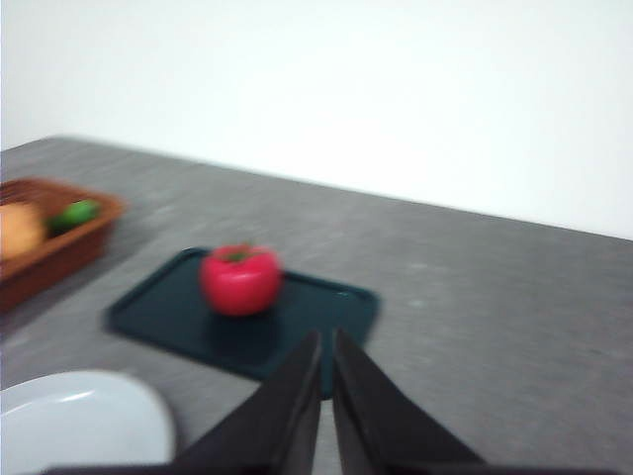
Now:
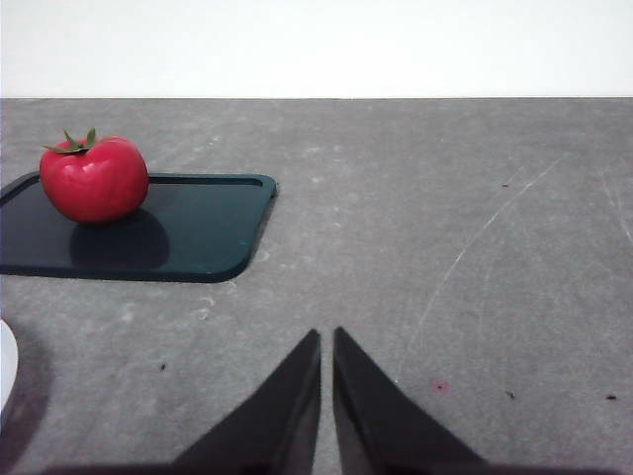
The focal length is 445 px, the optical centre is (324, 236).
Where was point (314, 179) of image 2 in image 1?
[414, 302]
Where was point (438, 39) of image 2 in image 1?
[557, 174]
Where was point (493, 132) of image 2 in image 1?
[596, 280]
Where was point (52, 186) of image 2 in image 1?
[209, 285]
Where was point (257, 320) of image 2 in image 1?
hidden
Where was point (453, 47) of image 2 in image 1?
[570, 184]
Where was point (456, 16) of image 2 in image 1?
[578, 157]
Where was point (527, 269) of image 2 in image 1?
[596, 458]
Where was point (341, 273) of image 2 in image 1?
hidden
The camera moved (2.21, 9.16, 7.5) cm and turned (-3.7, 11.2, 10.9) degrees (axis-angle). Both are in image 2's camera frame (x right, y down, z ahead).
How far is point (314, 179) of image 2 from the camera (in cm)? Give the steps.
Same point in image 1: (414, 302)
Lens distortion: small
With the camera's turn undone = (414, 302) rotated by (3.7, -11.2, -10.9) degrees = (334, 262)
Parallax in y = 262 − 179 = 83 px
Pixels from centre = 262 − 236 = 26 px
Depth = (focal length × move down − pixels from centre × move ahead) ÷ parallax = (445 × 9.16 − 26 × 7.5) ÷ 83 = (4076.2 − 195) ÷ 83 = 3881.2 ÷ 83 = 46.8 cm
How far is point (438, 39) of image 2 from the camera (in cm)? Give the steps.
Same point in image 1: (557, 174)
Lens distortion: small
With the camera's turn undone = (557, 174) rotated by (3.7, -11.2, -10.9) degrees = (441, 118)
Parallax in y = 118 − 39 = 79 px
Pixels from centre = 118 − 236 = -118 px
Depth = (focal length × move down − pixels from centre × move ahead) ÷ parallax = (445 × 9.16 − (-118) × 7.5) ÷ 79 = (4076.2 − (-885)) ÷ 79 = 4961.2 ÷ 79 = 62.8 cm
